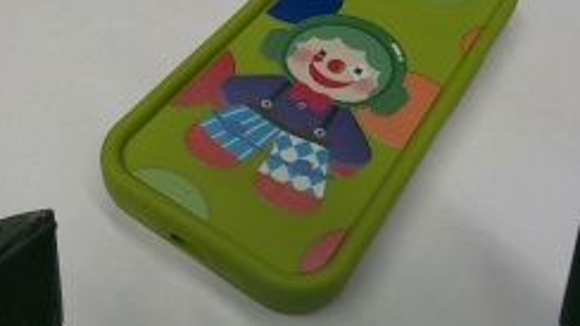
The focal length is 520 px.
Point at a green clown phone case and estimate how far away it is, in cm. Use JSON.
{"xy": [260, 158], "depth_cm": 14.3}
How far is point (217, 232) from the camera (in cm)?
13.0
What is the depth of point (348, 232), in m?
0.13
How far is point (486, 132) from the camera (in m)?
0.16
